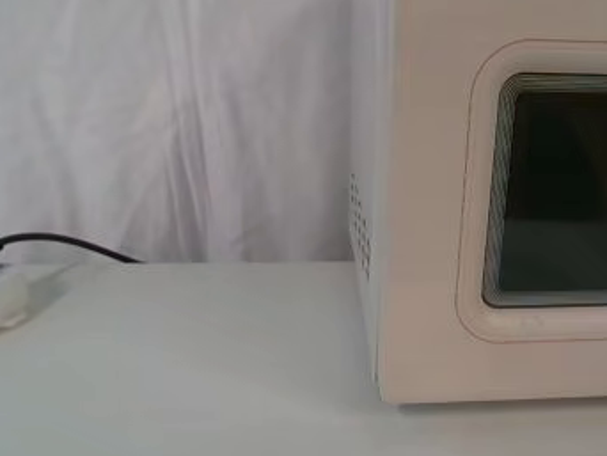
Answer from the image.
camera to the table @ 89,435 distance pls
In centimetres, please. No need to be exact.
Somewhere near 40 cm.
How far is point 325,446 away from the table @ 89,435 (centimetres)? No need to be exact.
~13 cm
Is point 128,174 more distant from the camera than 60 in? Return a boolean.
false
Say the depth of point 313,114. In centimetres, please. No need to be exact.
66 cm or so.
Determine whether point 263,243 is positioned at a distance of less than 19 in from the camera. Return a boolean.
false
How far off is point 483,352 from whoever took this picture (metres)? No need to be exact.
Looks like 0.38 m.
